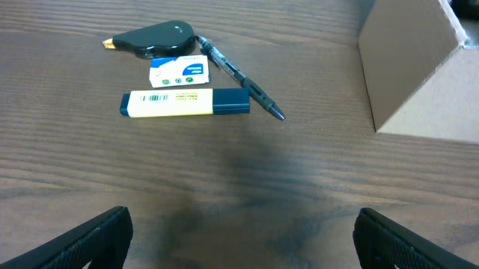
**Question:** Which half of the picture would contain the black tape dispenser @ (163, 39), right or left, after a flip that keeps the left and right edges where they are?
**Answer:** left

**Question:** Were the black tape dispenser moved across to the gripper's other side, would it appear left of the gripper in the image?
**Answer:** no

